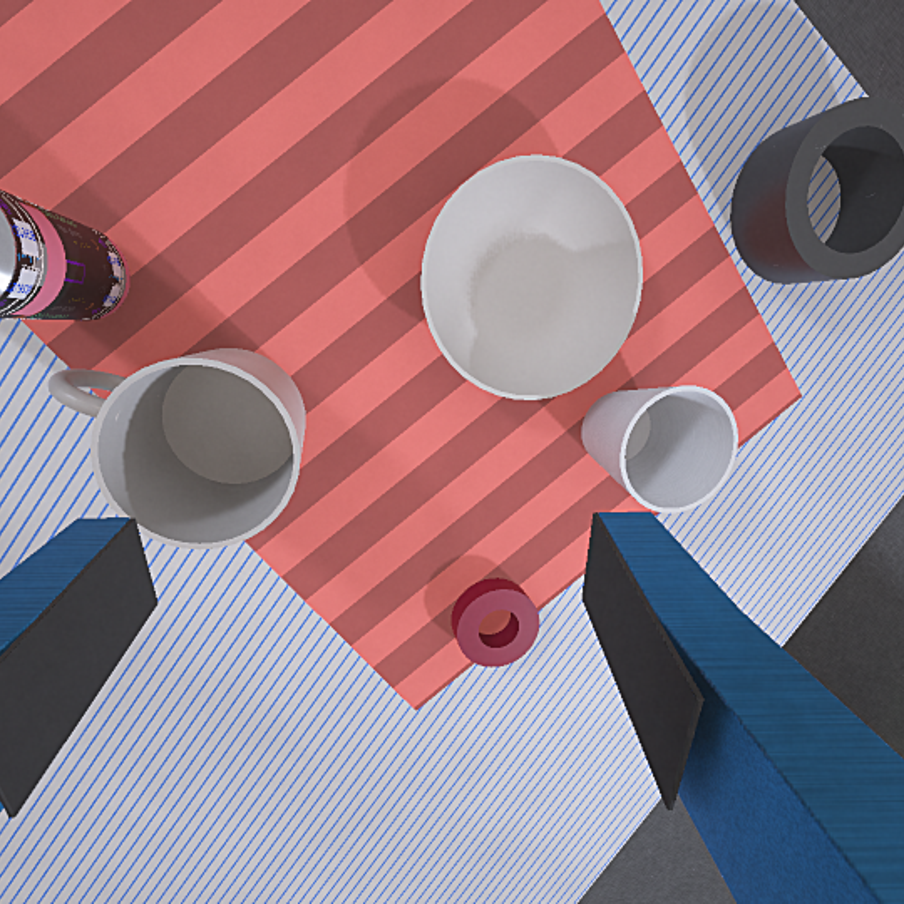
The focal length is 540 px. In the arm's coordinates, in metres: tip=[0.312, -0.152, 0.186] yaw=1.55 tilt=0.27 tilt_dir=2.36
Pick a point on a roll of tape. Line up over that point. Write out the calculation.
Roll of tape: pixel (503, 640)
Spot straight below the gripper: (332, 383)
Error right in the picture ≈ 0.120 m
Error up in the picture ≈ -0.200 m
Picture right, in the arm's axes = (cos(yaw), sin(yaw)) = (cos(1.55), sin(1.55)) = (0.021, 1.000)
Picture up, in the arm's axes = (-sin(yaw), cos(yaw)) = (-1.000, 0.021)
Move = error right × picture right + error up × picture up = 0.120 × (0.021, 1.000) + (-0.200) × (-1.000, 0.021) = (0.203, 0.116) m
Goal = tip + move = (0.312, -0.152) + (0.203, 0.116) = (0.515, -0.036) m
Length of the move = √(0.203² + 0.116²) = 0.234 m
Lined up before moving (within 0.02 m)? 0.234 ≥ 0.02, so no
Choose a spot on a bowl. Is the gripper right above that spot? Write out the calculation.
Bowl: pixel (531, 277)
Spot straight below the gripper: (332, 383)
Error right in the picture ≈ 0.137 m
Error up in the picture ≈ 0.069 m
Picture right, in the arm's axes = (cos(yaw), sin(yaw)) = (cos(1.55), sin(1.55)) = (0.021, 1.000)
Picture up, in the arm's axes = (-sin(yaw), cos(yaw)) = (-1.000, 0.021)
Move = error right × picture right + error up × picture up = 0.137 × (0.021, 1.000) + 0.069 × (-1.000, 0.021) = (-0.066, 0.138) m
Goal = tip + move = (0.312, -0.152) + (-0.066, 0.138) = (0.246, -0.014) m
Length of the move = √((-0.066)² + 0.138²) = 0.153 m
Lined up (within 0.02 m)? 0.153 ≥ 0.02, so no
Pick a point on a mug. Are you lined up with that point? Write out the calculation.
Mug: pixel (193, 444)
Spot straight below the gripper: (332, 383)
Error right in the picture ≈ -0.089 m
Error up in the picture ≈ -0.035 m
Picture right, in the arm's axes = (cos(yaw), sin(yaw)) = (cos(1.55), sin(1.55)) = (0.021, 1.000)
Picture up, in the arm's axes = (-sin(yaw), cos(yaw)) = (-1.000, 0.021)
Move = error right × picture right + error up × picture up = -0.089 × (0.021, 1.000) + (-0.035) × (-1.000, 0.021) = (0.033, -0.090) m
Goal = tip + move = (0.312, -0.152) + (0.033, -0.090) = (0.345, -0.242) m
Length of the move = √(0.033² + (-0.090)²) = 0.096 m
Lined up (within 0.02 m)? 0.096 ≥ 0.02, so no
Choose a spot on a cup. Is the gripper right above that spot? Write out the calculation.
Cup: pixel (663, 444)
Spot straight below the gripper: (332, 383)
Error right in the picture ≈ 0.236 m
Error up in the picture ≈ -0.049 m
Picture right, in the arm's axes = (cos(yaw), sin(yaw)) = (cos(1.55), sin(1.55)) = (0.021, 1.000)
Picture up, in the arm's axes = (-sin(yaw), cos(yaw)) = (-1.000, 0.021)
Move = error right × picture right + error up × picture up = 0.236 × (0.021, 1.000) + (-0.049) × (-1.000, 0.021) = (0.054, 0.235) m
Goal = tip + move = (0.312, -0.152) + (0.054, 0.235) = (0.366, 0.083) m
Length of the move = √(0.054² + 0.235²) = 0.241 m
Lined up (within 0.02 m)? 0.241 ≥ 0.02, so no
